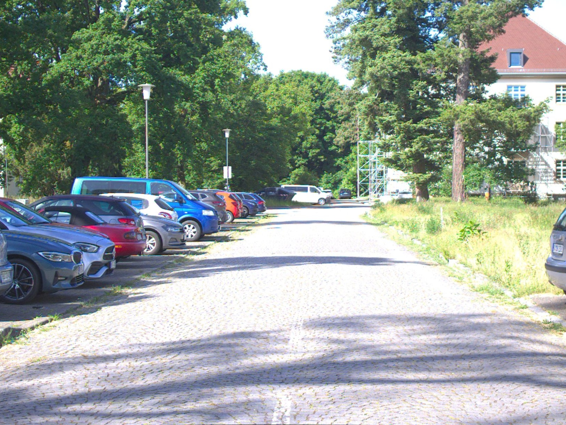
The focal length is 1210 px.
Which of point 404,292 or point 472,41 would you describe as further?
point 472,41

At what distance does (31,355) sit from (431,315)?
5346mm

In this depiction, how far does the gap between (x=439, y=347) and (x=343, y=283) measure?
25.3 ft

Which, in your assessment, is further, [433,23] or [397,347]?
[433,23]

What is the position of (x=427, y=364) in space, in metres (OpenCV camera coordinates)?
(1.27, 1.33, 10.74)

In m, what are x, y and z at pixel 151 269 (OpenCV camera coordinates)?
(-2.67, 1.15, 24.48)

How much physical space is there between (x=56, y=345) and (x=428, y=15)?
219 feet

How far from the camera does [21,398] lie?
9.27m

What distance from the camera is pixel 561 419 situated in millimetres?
8409

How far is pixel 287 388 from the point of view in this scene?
9.44 m

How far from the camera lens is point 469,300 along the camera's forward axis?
676 inches

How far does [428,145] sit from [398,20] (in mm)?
8341

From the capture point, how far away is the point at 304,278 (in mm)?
20911

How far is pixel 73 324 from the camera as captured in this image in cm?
1476

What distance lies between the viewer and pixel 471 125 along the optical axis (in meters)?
76.2

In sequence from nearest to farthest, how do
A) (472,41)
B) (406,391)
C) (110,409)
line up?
(110,409)
(406,391)
(472,41)

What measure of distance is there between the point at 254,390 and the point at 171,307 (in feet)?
22.5

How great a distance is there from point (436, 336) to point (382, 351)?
1579 millimetres

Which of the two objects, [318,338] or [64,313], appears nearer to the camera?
[318,338]

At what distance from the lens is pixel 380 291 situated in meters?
18.6

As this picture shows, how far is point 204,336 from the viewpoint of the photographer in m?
12.9

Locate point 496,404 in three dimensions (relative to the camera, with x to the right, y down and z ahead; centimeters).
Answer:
(155, 138, 880)

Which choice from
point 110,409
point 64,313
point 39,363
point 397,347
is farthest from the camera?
point 64,313
